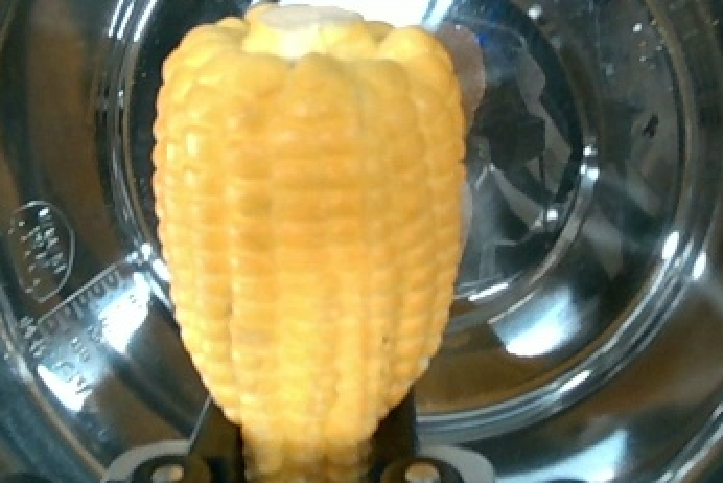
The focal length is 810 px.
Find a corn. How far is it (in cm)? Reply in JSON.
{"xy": [308, 224], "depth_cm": 12.5}
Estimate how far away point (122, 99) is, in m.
0.249
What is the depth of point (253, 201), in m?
0.124
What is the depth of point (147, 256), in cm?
25.4
